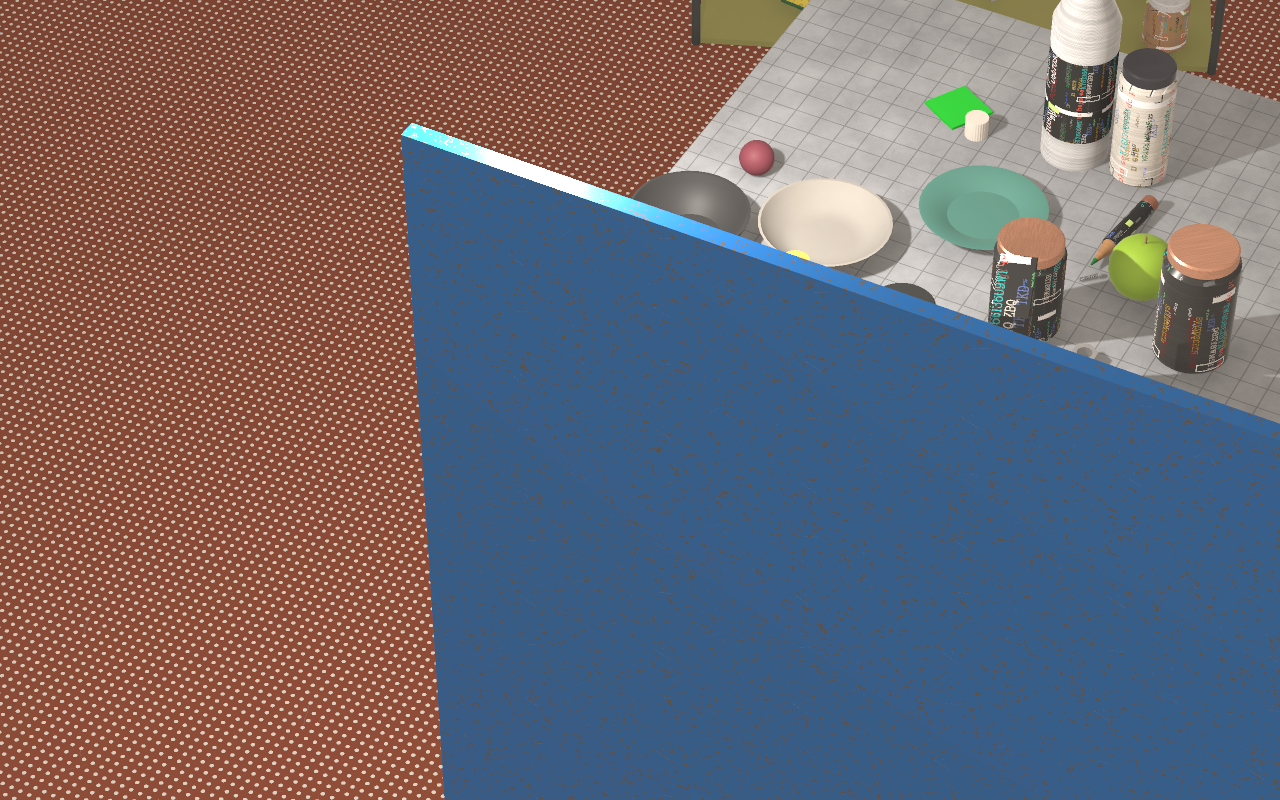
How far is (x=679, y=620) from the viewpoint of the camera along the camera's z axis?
3.638 meters

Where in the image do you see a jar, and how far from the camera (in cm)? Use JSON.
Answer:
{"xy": [1197, 299], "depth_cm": 368.0}

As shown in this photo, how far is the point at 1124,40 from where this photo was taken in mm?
5610

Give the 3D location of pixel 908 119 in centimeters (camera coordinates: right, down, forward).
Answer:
(30.6, -31.9, 406.8)

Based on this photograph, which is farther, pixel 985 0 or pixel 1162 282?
pixel 985 0

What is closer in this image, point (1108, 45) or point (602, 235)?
point (602, 235)

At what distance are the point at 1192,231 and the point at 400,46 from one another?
218.0 cm

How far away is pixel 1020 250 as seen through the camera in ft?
12.198

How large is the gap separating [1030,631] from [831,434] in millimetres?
270

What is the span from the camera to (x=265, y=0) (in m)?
5.712

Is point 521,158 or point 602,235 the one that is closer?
point 602,235

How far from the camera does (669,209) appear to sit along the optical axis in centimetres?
394.0

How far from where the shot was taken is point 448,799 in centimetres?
404.8

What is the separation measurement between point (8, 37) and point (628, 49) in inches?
38.59

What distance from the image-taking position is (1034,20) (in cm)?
564.8

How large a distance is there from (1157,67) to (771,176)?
1.457 feet

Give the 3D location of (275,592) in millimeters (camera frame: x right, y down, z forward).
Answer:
(-487, 257, 4771)

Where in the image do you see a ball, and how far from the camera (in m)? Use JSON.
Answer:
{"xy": [756, 157], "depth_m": 3.969}

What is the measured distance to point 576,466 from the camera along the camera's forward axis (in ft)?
11.692
